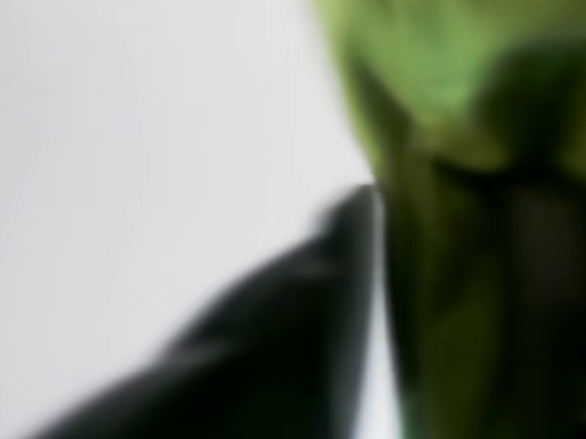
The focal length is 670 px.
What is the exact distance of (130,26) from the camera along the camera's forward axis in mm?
149

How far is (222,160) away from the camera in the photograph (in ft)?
0.451

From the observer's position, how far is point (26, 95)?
0.165 meters

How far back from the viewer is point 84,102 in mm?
156

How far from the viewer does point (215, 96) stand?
13.8cm

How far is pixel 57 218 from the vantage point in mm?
161

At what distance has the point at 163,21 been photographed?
0.144 meters

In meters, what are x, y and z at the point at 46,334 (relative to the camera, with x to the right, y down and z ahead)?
(-0.053, 0.026, 0.164)

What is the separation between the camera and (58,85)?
0.524 feet

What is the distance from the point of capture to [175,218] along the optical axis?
14.4cm
